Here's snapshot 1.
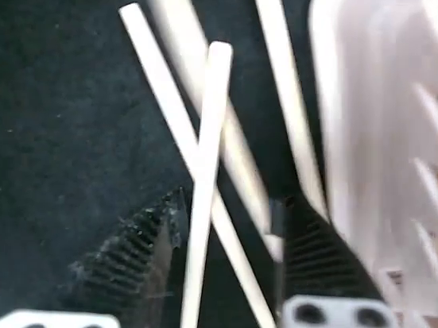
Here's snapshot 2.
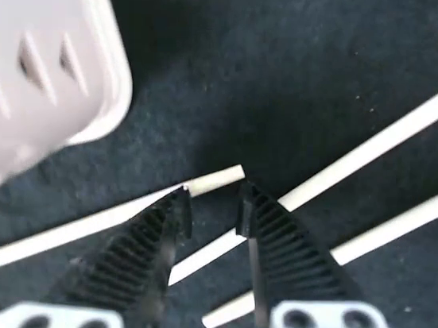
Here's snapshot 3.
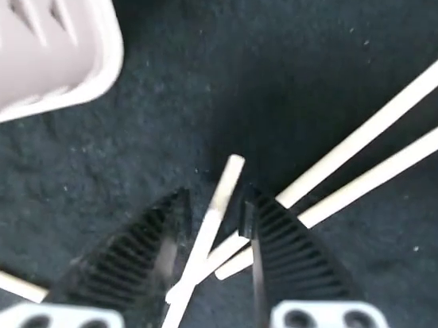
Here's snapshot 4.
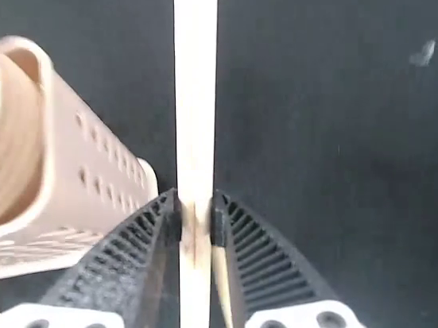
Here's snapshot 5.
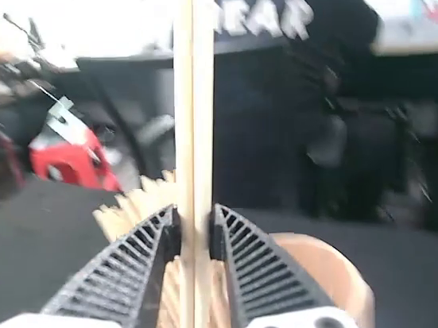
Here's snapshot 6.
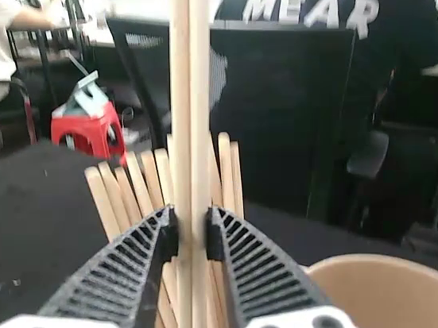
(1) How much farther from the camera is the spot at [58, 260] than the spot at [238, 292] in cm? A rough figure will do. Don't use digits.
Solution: Thirty-one centimetres.
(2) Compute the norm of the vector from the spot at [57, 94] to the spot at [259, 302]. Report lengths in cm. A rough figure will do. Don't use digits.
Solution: One hundred eighty-five centimetres.
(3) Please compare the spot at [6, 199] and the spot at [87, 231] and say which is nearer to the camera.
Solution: The spot at [87, 231].
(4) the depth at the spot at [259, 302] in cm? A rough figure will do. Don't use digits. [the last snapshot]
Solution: Eight centimetres.
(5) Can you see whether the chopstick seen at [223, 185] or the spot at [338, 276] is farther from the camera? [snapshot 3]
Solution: The chopstick seen at [223, 185].
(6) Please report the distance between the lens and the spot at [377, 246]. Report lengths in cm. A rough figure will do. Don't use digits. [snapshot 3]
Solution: Fourteen centimetres.
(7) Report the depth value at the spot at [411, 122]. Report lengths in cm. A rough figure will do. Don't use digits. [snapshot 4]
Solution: Twenty-seven centimetres.
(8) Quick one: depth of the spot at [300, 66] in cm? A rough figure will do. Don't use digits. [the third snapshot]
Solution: Twelve centimetres.
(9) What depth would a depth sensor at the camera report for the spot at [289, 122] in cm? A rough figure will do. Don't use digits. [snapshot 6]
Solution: Sixty-three centimetres.
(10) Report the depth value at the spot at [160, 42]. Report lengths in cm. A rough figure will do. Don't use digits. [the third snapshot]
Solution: Twelve centimetres.
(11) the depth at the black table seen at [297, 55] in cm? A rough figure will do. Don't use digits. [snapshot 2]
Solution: Eleven centimetres.
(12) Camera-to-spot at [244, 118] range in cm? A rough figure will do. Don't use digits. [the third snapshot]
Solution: Thirteen centimetres.
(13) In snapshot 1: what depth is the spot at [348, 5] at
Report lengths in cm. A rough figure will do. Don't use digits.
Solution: Ten centimetres.
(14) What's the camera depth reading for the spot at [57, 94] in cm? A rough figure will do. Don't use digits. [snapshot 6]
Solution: One hundred seventy-two centimetres.
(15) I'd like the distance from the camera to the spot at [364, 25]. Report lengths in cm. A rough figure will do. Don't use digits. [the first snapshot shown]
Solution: Ten centimetres.
